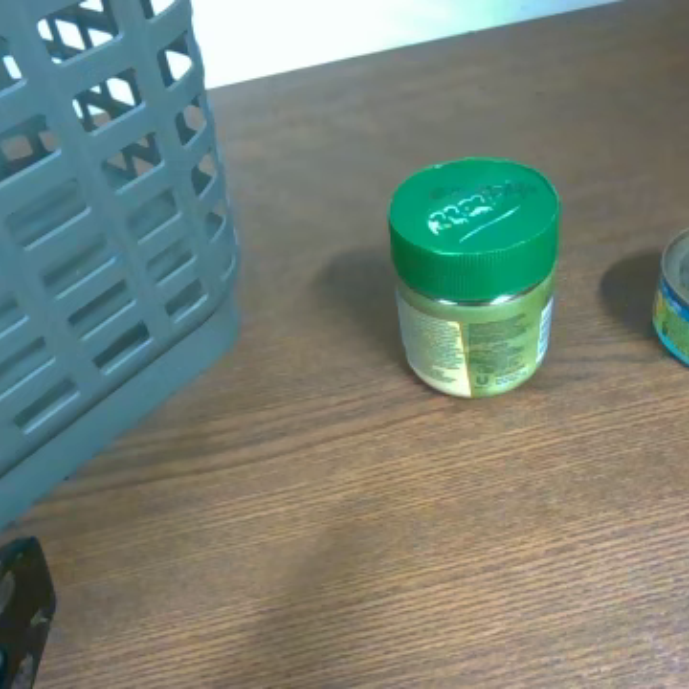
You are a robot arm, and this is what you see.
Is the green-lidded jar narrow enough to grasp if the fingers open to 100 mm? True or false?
true

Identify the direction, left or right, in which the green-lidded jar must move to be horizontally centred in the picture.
left

